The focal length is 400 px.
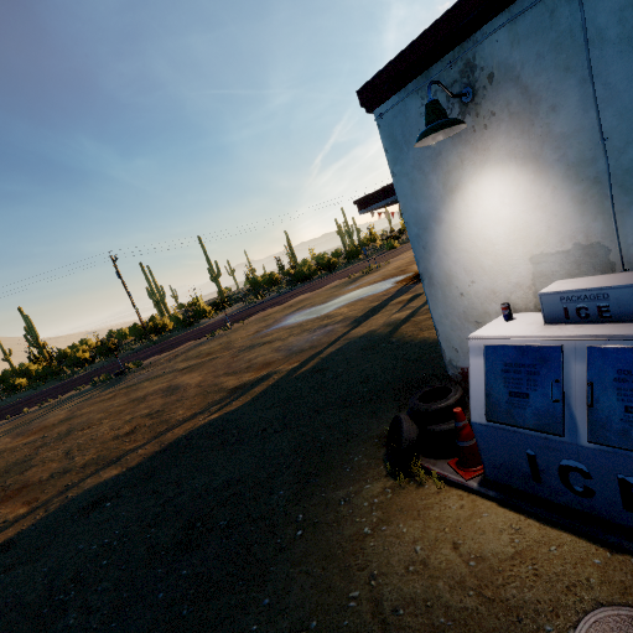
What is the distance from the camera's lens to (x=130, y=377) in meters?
21.0

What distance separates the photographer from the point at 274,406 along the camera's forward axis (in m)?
9.15

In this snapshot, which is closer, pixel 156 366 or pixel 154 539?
pixel 154 539

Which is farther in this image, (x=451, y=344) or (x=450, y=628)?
(x=451, y=344)

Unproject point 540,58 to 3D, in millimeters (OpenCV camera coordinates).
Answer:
(1734, -1973, 3083)

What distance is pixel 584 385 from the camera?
112 inches

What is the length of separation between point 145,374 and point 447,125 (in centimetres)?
1997

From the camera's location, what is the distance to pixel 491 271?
13.3 feet

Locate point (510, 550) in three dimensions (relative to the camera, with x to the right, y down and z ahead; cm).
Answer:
(164, 197, 309)

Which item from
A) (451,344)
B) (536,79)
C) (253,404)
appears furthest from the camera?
(253,404)

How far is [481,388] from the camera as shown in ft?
12.0

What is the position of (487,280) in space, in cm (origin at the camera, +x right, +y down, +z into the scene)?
(182, -37, 412)

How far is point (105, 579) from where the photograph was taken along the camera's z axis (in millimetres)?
5086

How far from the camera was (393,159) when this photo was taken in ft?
15.2

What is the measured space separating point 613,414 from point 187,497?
20.0 feet

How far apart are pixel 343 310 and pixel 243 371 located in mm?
6221

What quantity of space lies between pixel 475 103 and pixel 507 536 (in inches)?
152

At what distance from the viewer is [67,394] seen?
22.5m

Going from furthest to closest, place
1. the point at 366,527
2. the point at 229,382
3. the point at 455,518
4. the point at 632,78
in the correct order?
the point at 229,382, the point at 366,527, the point at 455,518, the point at 632,78

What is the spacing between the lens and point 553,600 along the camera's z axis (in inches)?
102

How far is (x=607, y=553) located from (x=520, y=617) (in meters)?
0.84

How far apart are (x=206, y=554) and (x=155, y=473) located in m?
3.66

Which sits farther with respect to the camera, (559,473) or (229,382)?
(229,382)
